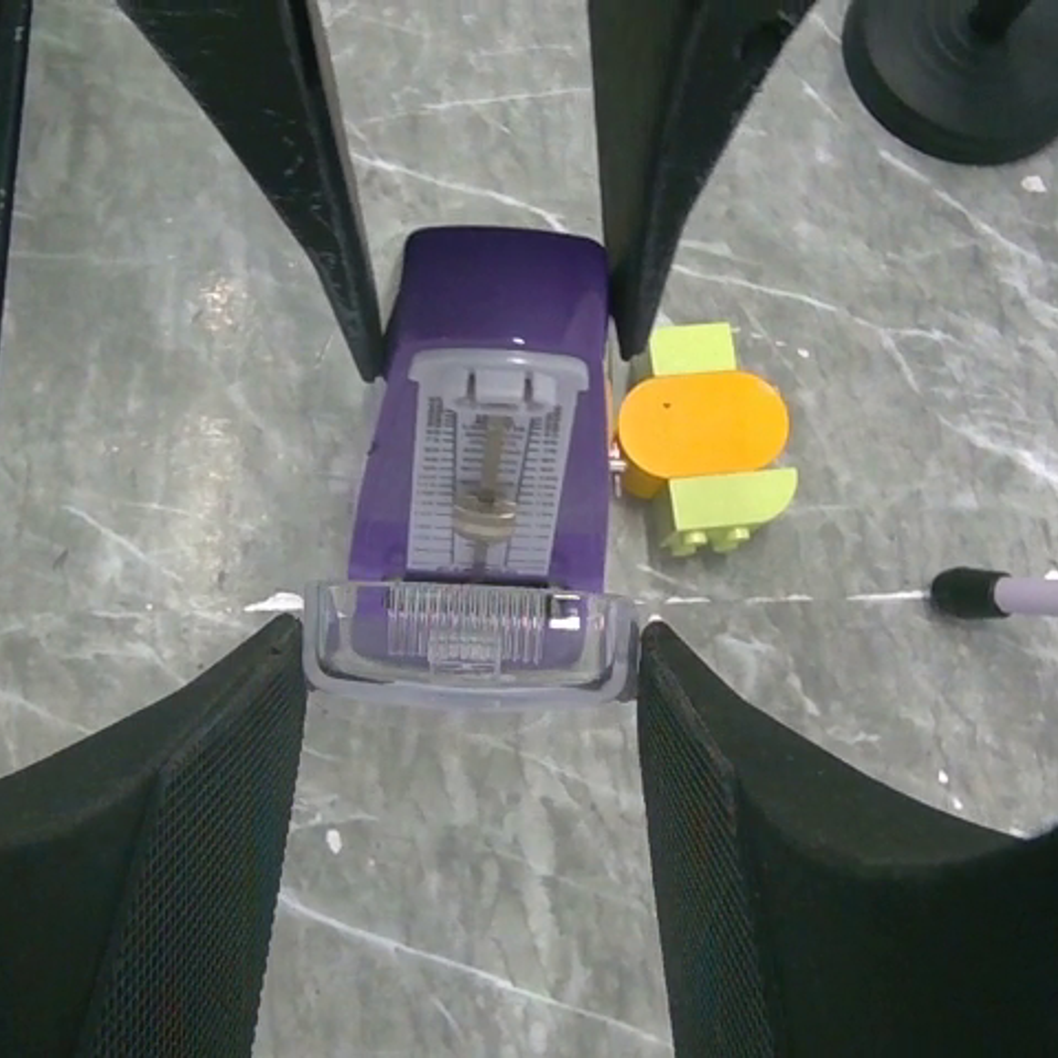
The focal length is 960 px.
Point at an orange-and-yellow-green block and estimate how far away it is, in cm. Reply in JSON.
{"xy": [699, 413], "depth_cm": 35.0}
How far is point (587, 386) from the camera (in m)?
0.184
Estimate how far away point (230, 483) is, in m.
0.367
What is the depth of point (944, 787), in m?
0.358
